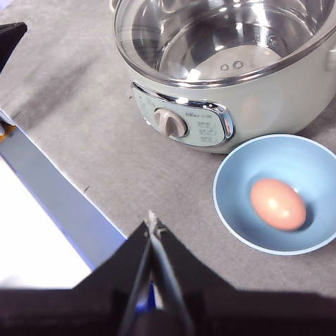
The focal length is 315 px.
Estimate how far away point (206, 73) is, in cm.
42.4
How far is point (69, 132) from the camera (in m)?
0.497
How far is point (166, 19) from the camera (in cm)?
40.2
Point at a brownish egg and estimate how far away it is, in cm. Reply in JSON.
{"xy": [278, 203], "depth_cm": 30.4}
